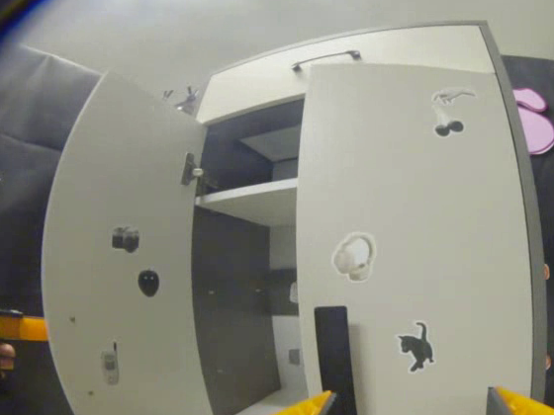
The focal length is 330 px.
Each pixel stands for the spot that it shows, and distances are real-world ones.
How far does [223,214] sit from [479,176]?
461 millimetres

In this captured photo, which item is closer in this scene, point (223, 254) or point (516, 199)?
point (516, 199)

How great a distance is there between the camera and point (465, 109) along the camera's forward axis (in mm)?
299

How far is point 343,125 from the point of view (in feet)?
1.11

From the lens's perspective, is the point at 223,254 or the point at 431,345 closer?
the point at 431,345

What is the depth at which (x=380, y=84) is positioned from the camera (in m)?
0.34

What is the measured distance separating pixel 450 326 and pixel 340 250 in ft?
0.45

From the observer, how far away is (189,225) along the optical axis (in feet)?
1.74

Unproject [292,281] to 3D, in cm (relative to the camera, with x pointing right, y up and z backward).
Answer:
(3.1, -18.5, -69.9)

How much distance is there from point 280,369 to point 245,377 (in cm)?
12.4

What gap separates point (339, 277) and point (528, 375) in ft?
0.76

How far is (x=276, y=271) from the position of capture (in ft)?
2.36

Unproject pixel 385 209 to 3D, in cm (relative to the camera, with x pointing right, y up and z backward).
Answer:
(10.5, -0.2, -29.8)

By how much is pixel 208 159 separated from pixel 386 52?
367mm

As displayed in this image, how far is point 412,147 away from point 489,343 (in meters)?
0.24

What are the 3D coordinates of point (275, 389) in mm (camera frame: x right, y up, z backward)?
(-42, -477, -652)

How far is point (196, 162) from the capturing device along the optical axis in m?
0.55

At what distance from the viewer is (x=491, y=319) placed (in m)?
0.23

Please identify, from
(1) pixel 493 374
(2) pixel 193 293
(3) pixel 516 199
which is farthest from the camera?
(2) pixel 193 293

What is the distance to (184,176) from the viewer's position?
522mm

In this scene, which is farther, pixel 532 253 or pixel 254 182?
pixel 254 182

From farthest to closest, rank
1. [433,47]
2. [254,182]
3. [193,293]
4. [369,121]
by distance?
1. [254,182]
2. [193,293]
3. [433,47]
4. [369,121]

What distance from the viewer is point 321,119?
0.35 metres
